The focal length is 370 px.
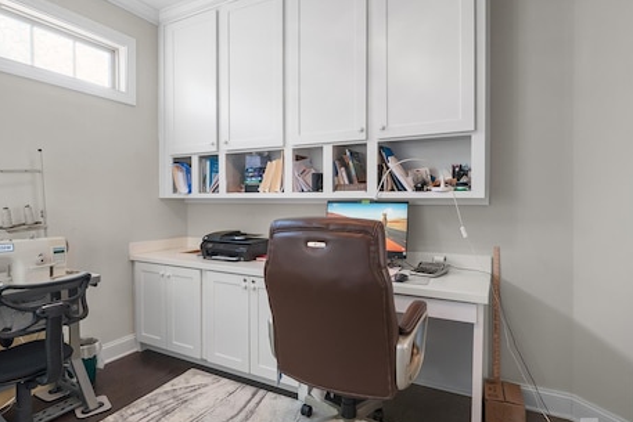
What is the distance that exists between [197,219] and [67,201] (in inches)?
44.2

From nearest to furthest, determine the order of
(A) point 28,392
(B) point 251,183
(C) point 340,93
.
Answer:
1. (A) point 28,392
2. (C) point 340,93
3. (B) point 251,183

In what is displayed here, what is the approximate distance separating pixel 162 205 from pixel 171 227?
0.22m

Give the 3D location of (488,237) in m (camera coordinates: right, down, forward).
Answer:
(1.03, 0.16, 2.37)

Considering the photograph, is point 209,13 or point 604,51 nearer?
point 604,51

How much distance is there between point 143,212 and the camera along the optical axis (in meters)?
2.96

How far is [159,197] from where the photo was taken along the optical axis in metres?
3.10

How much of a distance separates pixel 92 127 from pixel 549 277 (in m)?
3.17

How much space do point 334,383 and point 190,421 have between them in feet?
3.24

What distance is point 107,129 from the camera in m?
2.66

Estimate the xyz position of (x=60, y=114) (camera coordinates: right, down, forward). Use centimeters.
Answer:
(-179, -68, 235)

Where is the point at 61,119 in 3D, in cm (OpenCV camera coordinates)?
(-179, -64, 236)

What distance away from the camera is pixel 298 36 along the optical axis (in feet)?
8.05

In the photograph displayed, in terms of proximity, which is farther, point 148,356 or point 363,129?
point 148,356

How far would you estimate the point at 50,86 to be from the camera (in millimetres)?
2295

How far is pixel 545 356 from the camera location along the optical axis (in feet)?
7.48

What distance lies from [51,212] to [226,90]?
1.51 metres

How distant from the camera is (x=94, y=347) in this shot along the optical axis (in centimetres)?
228

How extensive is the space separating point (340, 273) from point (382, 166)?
110 centimetres

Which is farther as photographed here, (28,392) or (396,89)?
(396,89)

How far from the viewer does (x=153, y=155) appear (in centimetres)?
305

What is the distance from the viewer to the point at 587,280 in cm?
215

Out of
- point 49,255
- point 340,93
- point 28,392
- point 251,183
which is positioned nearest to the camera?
point 28,392
